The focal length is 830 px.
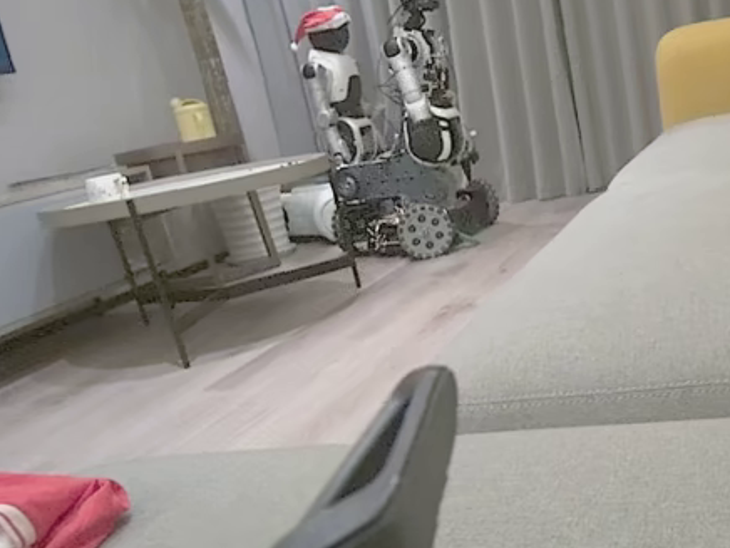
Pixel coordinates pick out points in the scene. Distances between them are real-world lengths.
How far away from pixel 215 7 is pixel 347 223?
1343 millimetres

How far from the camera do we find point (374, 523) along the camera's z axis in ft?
0.276

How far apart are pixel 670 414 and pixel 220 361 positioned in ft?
6.046

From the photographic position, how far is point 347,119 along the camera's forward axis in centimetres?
393.0

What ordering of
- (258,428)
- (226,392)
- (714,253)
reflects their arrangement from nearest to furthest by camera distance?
(714,253) → (258,428) → (226,392)

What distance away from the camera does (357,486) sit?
0.092 metres

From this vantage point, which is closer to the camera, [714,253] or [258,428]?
[714,253]

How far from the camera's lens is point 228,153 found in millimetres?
3525

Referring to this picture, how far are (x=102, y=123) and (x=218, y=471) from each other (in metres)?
3.101

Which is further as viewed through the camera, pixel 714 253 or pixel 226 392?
pixel 226 392

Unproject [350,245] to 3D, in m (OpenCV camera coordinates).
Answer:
(-0.044, -0.107, 3.336)

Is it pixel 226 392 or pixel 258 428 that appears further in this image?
pixel 226 392

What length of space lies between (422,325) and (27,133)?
168.6 centimetres

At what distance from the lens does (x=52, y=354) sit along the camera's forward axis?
294.0 cm

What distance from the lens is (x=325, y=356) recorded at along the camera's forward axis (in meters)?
2.187

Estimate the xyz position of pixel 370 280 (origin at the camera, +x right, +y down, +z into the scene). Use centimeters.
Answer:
(2.6, 2.4, 298.2)

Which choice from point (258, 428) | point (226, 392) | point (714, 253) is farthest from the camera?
point (226, 392)

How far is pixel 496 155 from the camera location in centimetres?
403.0

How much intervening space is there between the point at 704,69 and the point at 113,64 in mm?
2246

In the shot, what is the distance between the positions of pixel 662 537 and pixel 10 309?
8.365 ft

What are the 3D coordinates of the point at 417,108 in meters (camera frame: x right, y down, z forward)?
(0.197, -0.606, 3.134)

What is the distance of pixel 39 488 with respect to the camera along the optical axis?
559 millimetres

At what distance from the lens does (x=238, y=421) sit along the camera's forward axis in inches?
73.16
